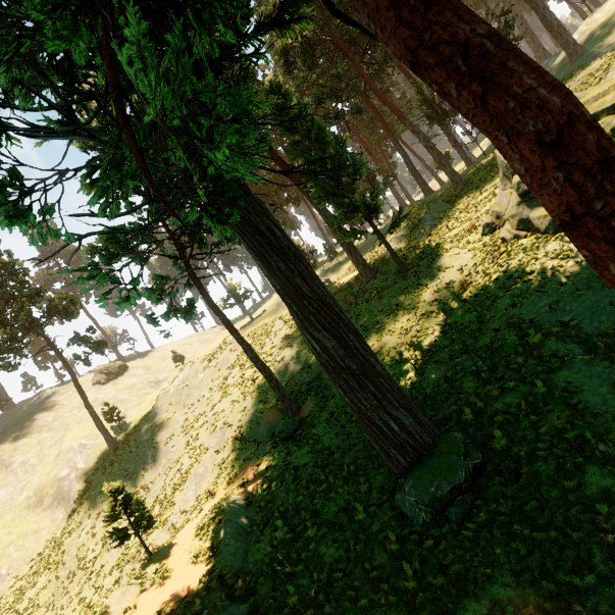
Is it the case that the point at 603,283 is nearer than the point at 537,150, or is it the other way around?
the point at 537,150

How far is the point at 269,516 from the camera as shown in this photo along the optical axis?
1290cm

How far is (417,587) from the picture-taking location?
799 centimetres

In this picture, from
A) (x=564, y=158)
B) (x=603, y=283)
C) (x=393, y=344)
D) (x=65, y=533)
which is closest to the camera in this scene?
(x=564, y=158)

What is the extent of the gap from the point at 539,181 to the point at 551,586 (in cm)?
829

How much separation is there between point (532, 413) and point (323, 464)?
813 cm

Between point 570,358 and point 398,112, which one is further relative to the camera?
point 398,112

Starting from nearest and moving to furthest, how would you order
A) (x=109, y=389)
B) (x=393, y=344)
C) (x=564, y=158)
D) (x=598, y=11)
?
(x=564, y=158) < (x=393, y=344) < (x=598, y=11) < (x=109, y=389)

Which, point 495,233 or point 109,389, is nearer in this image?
point 495,233

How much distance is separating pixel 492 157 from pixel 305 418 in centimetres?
2767

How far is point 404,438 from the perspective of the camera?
10.0m

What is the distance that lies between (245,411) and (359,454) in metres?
11.8

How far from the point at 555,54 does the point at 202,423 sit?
181ft

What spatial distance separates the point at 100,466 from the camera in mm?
29837

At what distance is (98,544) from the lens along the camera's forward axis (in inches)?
928

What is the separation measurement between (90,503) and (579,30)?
63218 mm

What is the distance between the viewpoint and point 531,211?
15.0 meters

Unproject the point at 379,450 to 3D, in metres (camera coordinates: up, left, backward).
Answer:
(-4.61, -2.36, -10.57)

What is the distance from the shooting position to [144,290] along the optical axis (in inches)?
825

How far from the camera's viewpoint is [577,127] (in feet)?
7.17

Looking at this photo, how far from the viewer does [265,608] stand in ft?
32.5

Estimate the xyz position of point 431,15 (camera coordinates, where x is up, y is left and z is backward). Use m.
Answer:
(2.18, -0.93, -2.39)

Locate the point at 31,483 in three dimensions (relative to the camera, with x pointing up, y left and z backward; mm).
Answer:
(-18204, 28506, -34552)
